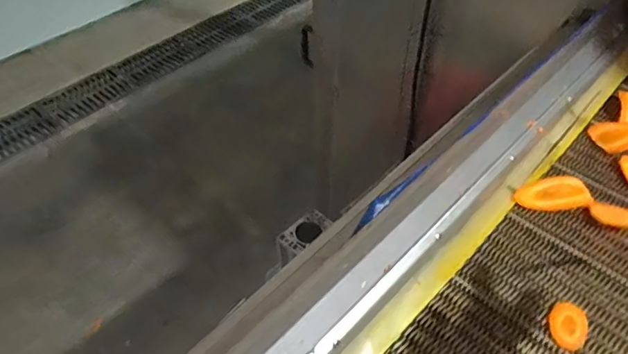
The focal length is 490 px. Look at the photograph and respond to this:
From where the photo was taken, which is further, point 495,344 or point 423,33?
point 423,33

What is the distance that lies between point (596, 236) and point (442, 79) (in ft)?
2.096

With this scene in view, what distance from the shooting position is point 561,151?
633 mm

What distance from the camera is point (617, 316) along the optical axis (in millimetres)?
479

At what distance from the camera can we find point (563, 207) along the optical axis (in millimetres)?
566

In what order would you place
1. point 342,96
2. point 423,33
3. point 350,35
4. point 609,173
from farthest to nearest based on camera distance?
point 342,96 → point 350,35 → point 423,33 → point 609,173

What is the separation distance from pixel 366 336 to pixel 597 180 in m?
0.361

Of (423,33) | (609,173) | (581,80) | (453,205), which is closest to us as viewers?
(453,205)

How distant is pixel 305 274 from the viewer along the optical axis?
468 millimetres

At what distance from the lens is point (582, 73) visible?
709 millimetres

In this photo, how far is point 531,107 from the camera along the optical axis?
25.17 inches

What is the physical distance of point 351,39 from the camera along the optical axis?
1.273 meters

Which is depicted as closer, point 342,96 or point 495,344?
point 495,344

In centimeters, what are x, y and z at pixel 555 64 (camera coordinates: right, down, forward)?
(34.6, -16.1, 70.2)

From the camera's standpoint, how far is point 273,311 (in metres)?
0.444

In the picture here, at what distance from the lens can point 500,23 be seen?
102.6cm

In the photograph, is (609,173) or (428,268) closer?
(428,268)

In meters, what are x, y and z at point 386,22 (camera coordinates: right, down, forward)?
(0.176, -0.374, 1.189)

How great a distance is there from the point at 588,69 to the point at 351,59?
2.210 ft

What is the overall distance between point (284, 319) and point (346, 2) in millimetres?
980

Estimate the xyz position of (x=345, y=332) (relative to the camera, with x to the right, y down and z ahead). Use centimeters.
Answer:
(2.9, 14.2, 44.7)

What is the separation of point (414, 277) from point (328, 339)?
0.111 meters

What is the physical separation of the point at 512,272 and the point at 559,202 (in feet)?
0.389
